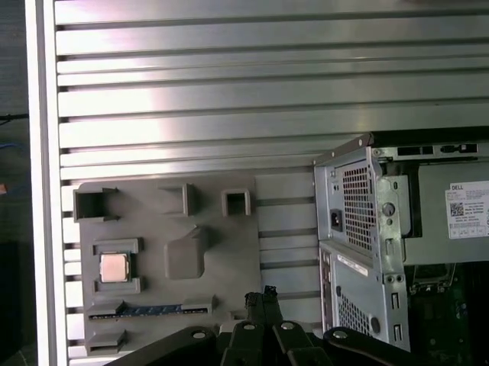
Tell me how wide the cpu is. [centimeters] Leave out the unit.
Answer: 3
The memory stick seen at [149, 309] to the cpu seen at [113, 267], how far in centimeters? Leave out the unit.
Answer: 7
